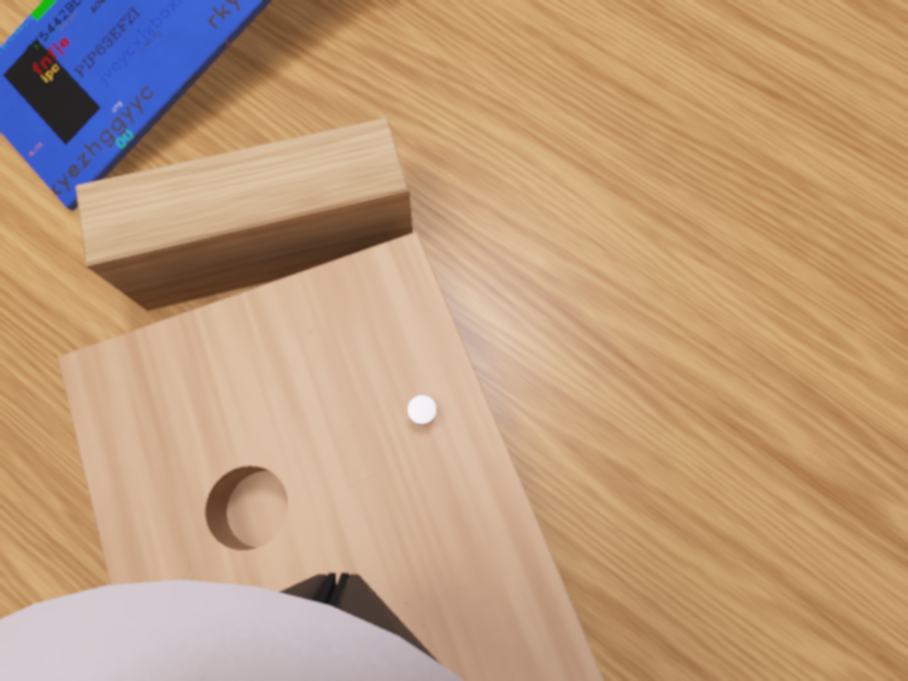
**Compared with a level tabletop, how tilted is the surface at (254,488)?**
~0°.

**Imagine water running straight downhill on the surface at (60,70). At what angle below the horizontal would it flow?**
~15°.

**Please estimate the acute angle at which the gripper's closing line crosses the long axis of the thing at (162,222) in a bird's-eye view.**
~16°.

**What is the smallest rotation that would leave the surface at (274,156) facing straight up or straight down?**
~0°.

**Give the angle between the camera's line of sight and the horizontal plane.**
~74°.

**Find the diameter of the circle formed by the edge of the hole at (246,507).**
~0.02 metres.

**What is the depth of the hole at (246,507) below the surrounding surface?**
~0.02 metres.

